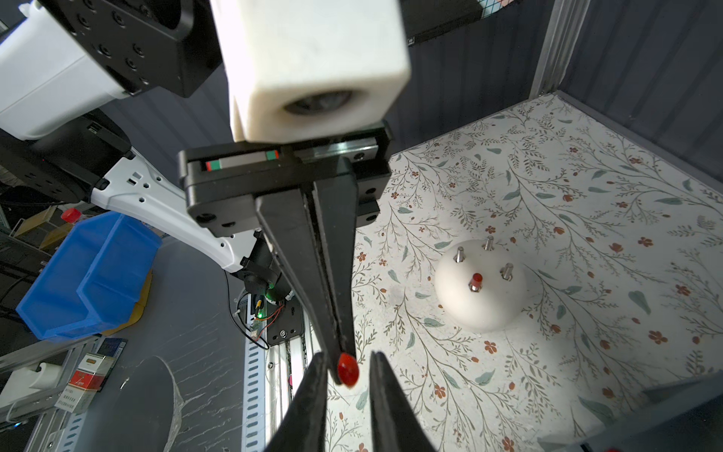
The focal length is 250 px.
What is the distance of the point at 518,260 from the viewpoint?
0.430 meters

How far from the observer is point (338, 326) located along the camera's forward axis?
0.110m

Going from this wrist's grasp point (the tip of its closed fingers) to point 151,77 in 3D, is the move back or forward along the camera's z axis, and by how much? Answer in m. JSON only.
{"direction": "forward", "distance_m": 0.054}

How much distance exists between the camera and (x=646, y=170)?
459mm

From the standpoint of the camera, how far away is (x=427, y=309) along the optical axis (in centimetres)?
42.7

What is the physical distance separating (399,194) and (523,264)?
27.0cm

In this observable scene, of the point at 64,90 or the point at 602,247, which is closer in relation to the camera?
the point at 64,90

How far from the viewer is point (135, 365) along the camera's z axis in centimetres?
51.7

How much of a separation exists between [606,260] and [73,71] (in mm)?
642

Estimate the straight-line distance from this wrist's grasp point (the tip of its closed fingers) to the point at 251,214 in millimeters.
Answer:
73

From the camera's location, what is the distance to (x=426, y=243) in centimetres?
49.6

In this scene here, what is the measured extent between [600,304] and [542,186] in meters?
0.221

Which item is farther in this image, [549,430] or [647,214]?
[647,214]

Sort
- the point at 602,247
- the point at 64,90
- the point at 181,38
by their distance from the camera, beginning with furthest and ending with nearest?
the point at 602,247 > the point at 64,90 > the point at 181,38

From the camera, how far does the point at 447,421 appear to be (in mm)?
339

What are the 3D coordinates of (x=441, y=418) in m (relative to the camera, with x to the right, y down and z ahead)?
(0.123, 0.248, 0.342)

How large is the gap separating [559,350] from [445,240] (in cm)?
22.1

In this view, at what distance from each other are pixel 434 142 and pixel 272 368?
23.36 inches

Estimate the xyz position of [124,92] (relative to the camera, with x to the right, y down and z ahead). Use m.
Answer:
(-0.153, -0.082, 0.171)

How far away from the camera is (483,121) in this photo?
0.648 metres

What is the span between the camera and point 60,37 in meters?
0.149

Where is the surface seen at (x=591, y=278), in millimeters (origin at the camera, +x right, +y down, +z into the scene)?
(369, 81, 386)

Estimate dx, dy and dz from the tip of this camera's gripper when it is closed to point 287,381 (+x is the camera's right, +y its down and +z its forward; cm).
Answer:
(-10.6, 19.8, 32.7)

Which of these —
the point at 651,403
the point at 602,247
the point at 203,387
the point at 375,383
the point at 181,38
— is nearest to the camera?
the point at 375,383

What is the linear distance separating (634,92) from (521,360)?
54.3 cm

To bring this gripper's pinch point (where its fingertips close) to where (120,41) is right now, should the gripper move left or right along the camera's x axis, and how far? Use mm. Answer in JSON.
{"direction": "left", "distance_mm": 125}

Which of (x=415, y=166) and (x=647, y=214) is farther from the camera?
(x=415, y=166)
